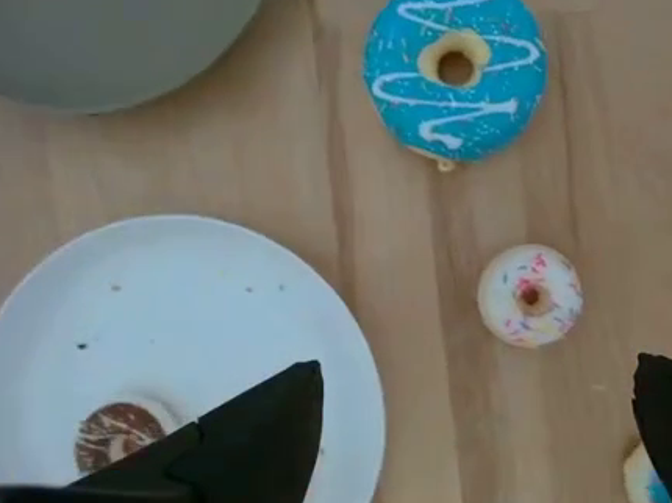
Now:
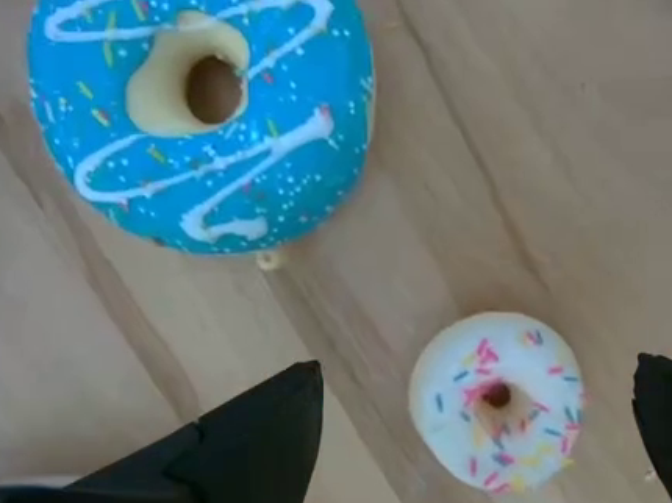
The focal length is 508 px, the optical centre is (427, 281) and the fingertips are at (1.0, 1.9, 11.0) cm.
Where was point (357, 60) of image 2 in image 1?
[539, 85]
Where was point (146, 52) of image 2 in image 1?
[438, 37]
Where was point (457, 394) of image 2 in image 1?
[516, 278]
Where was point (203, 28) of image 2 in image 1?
[471, 38]
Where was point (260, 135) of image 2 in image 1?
[479, 99]
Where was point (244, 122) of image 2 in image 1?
[474, 90]
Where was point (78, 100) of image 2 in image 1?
[398, 46]
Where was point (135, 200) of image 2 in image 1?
[402, 104]
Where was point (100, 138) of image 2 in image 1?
[399, 67]
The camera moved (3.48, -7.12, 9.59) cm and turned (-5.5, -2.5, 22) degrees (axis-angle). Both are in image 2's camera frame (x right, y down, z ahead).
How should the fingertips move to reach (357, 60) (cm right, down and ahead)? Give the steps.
Match in image 1: (539, 85)
Lens distortion: small
Without the rotation = (539, 85) rotated by (5.5, 2.5, -22) degrees = (472, -8)
Disparity in x = 472 - 357 = 115 px
Pixels from centre = 472 - 427 = 45 px
Depth = (focal length · move right - pixels from centre · move ahead) / disparity = (508 · 3.48 - 45 · 9.59) / 115 = (1767.84 - 431.55) / 115 = 1336.29 / 115 = 11.6 cm
Right of the camera = (x - centre x) · depth / focal length = (357 - 427) · 11.6 / 508 = -1.6 cm
Down from the camera = (y - centre y) · depth / focal length = (60 - 281) · 11.6 / 508 = -5.0 cm
From the fingertips = (right, down, depth) - fingertips = (-1.6, -5.0, 11.6) - (1.0, 1.9, 11.0) = (-2.6, -6.9, 0.6) cm
Would closing now pinch that exact spot? no
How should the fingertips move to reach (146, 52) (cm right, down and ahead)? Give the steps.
Match in image 1: (438, 37)
Lens distortion: small
Without the rotation = (438, 37) rotated by (5.5, 2.5, -22) degrees = (354, -14)
Disparity in x = 354 - 146 = 208 px
Pixels from centre = 354 - 427 = -73 px
Depth = (focal length · move right - pixels from centre · move ahead) / disparity = (508 · 3.48 - (-73) · 9.59) / 208 = (1767.84 - (-700.07)) / 208 = 2467.91 / 208 = 11.9 cm
Right of the camera = (x - centre x) · depth / focal length = (146 - 427) · 11.9 / 508 = -6.6 cm
Down from the camera = (y - centre y) · depth / focal length = (52 - 281) · 11.9 / 508 = -5.4 cm
From the fingertips = (right, down, depth) - fingertips = (-6.6, -5.4, 11.9) - (1.0, 1.9, 11.0) = (-7.6, -7.3, 0.9) cm
Would closing now pinch that exact spot? no
